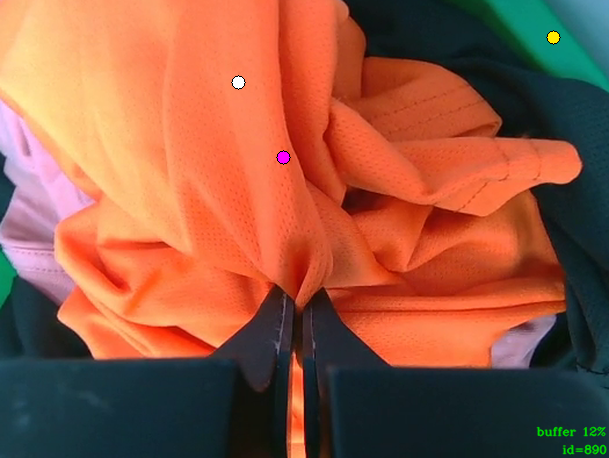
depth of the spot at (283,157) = 10.8 cm
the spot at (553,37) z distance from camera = 12.7 cm
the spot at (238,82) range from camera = 10.8 cm
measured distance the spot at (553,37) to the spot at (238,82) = 9.0 cm
